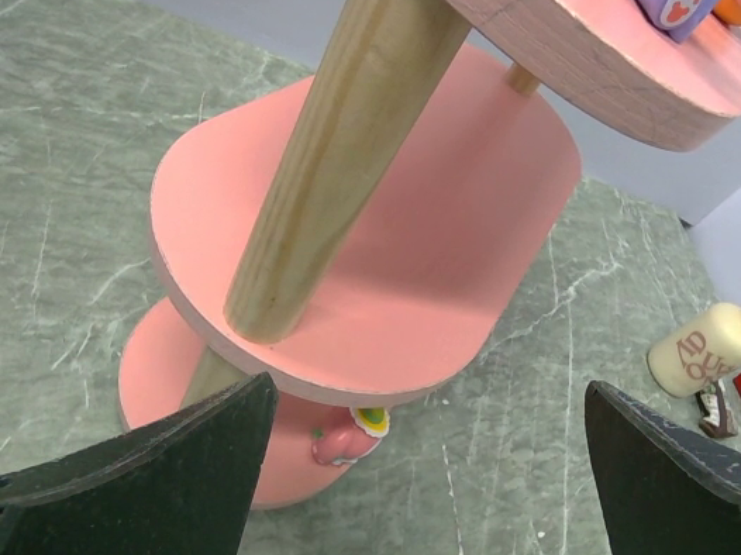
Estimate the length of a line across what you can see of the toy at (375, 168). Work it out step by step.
Real size ≈ 18.0 cm
Edge pixels: (296, 83), (505, 306)
Size in pixels = √((505 − 296)² + (306 − 83)²) = 306 px
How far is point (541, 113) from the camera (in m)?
0.48
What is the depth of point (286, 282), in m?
0.19
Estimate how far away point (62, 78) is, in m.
0.48
